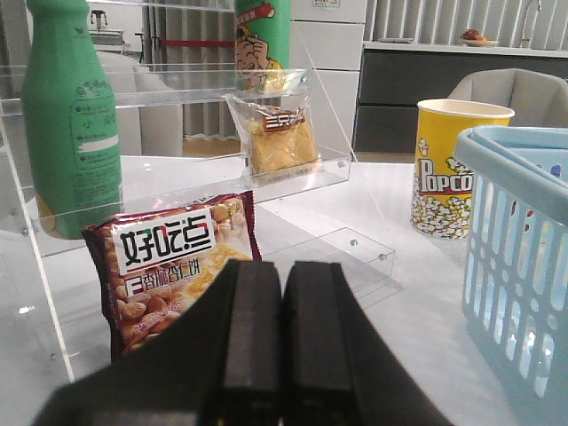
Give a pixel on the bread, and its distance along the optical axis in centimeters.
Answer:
[279,143], 47.9 centimeters

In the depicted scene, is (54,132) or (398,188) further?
(398,188)

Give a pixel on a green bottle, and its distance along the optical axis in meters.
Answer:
[71,124], 0.318 meters

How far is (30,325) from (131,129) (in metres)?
0.946

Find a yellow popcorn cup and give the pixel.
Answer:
(453, 169)

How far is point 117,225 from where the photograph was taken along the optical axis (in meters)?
0.320

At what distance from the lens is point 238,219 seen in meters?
0.382

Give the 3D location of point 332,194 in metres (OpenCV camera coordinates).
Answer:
(0.083, 0.003, 0.761)

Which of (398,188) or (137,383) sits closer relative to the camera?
(137,383)

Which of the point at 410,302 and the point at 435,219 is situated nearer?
the point at 410,302

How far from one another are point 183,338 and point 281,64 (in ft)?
1.549

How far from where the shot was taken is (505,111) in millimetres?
581

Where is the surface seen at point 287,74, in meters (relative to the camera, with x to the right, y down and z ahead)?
(0.003, -0.142, 0.517)

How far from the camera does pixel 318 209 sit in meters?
0.699

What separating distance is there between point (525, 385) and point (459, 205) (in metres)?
0.295

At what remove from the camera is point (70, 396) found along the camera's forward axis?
62 millimetres

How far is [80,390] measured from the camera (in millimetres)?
63

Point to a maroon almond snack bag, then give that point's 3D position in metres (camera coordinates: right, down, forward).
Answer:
(169, 266), at (-0.090, 0.057, 0.339)

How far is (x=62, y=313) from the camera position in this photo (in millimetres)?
423

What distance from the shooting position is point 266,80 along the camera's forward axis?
503mm
